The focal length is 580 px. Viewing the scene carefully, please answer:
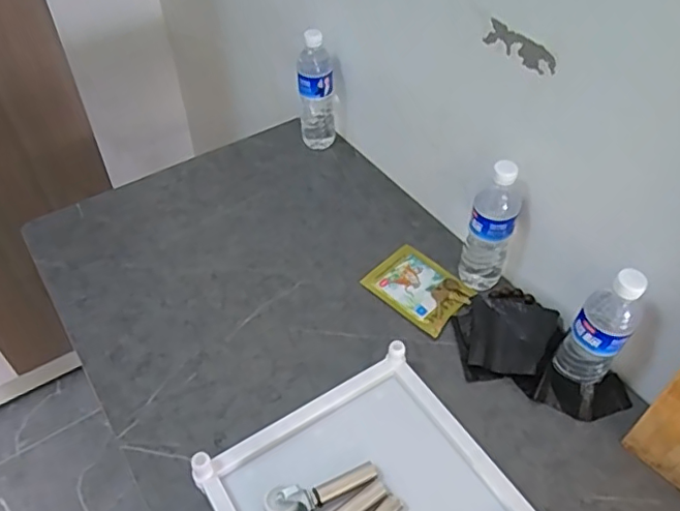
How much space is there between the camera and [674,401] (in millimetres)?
629

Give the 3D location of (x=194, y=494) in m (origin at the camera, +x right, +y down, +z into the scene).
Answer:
(-0.170, 0.280, 0.681)

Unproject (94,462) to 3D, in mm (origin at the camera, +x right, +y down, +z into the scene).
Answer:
(-575, 485, 1362)

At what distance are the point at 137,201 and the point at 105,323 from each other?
24.5 cm

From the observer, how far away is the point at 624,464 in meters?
0.71

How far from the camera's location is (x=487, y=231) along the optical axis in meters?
0.80

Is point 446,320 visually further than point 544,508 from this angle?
Yes

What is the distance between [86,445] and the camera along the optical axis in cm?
140.0

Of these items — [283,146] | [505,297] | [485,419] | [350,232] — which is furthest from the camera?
[283,146]

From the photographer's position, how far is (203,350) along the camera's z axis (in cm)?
81.1

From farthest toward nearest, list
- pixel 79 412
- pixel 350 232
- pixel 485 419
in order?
pixel 79 412
pixel 350 232
pixel 485 419

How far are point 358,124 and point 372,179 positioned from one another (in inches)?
4.51

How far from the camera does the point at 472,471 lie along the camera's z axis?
2.187 ft

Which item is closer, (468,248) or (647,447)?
(647,447)

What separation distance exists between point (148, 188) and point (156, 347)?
322 mm

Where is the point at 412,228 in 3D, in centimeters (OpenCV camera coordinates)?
(12.2, -4.6, 97.1)

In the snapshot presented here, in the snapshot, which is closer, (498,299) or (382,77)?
(498,299)

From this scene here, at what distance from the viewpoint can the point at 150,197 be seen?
1.00 metres

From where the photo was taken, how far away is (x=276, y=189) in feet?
3.44

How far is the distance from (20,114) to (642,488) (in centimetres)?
117.6

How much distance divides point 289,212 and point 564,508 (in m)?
0.60

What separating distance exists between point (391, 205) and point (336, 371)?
34.3 cm

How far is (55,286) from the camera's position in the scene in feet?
2.86
